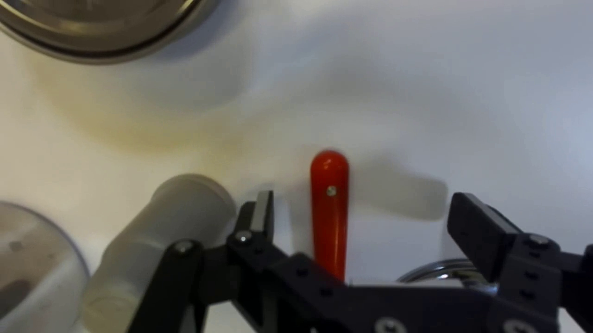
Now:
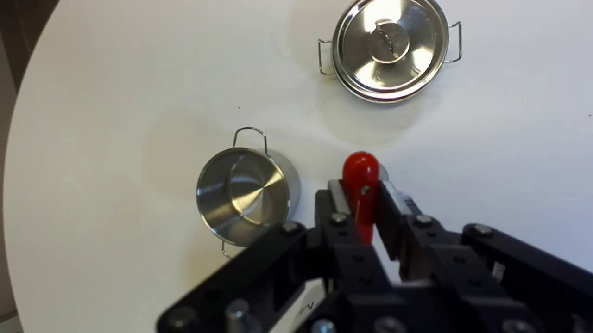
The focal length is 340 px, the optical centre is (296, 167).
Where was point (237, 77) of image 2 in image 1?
out of view
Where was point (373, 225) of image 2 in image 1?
on the gripper
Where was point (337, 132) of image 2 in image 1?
[94, 124]
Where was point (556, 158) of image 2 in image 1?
[540, 78]
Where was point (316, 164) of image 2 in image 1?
[83, 196]
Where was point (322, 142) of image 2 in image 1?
[74, 151]
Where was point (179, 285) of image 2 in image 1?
out of view
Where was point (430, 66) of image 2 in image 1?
out of view
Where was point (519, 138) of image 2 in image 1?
[462, 53]
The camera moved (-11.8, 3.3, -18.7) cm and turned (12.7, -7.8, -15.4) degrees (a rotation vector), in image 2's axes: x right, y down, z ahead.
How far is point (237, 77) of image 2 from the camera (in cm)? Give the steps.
In image 1: out of view, so can't triangulate
Depth by eye ≈ 39.8 cm
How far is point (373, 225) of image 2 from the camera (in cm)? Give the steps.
In image 1: it moves with the camera, so can't triangulate
Depth by eye ≈ 17.0 cm
